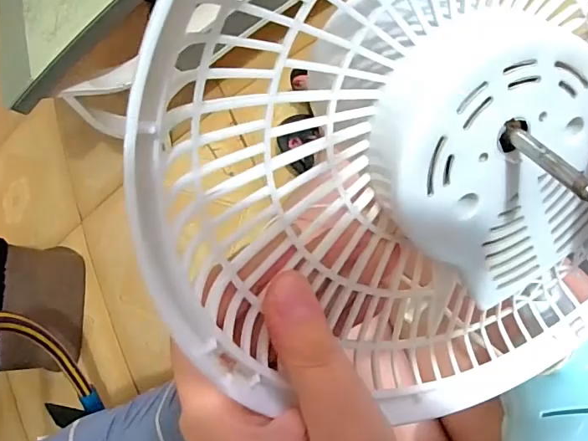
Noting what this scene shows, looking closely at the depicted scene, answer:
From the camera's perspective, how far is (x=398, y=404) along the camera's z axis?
7.54 inches

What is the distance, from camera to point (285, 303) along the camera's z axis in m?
0.15

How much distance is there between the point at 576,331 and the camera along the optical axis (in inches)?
8.02

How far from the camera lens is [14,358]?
920mm

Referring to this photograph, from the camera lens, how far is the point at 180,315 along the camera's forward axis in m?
0.12

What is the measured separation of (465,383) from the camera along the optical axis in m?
0.20

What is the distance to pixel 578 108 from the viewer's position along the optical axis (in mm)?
150

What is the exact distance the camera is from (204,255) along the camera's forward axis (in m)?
0.14

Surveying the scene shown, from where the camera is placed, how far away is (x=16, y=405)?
1231 mm
